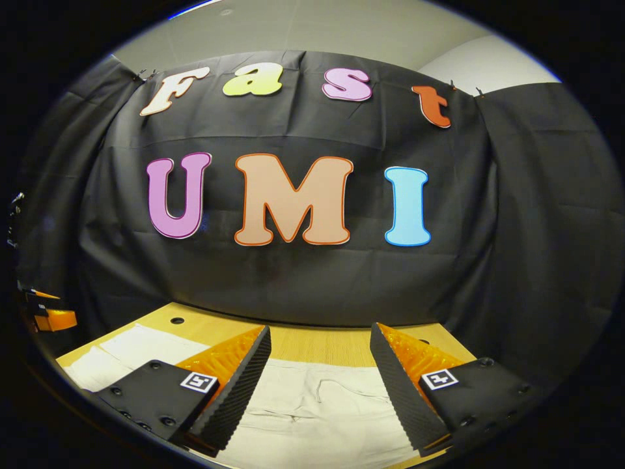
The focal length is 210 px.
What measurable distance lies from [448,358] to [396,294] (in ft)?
2.060

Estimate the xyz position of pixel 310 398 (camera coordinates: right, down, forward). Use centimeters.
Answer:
(-0.8, 40.4, 32.2)

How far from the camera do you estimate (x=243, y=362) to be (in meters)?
0.092

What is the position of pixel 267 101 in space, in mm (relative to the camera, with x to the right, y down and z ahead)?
(-164, -542, 595)

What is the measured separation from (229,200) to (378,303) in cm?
62.2

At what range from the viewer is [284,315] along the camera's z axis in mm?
676

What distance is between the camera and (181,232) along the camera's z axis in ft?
1.965

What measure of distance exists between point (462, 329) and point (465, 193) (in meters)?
0.648

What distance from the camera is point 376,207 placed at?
656mm

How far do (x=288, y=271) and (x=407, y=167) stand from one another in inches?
22.90

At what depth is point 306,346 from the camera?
55.4 centimetres

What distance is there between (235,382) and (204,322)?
70.8 cm

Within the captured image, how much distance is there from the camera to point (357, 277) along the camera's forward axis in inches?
25.67

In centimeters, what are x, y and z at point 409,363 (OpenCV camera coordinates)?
(5.1, 7.8, 8.2)

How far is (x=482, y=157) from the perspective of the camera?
2.068 feet

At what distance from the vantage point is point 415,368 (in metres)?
0.076

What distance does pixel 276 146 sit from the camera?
2.001 ft

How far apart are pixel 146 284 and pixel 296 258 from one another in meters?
0.650
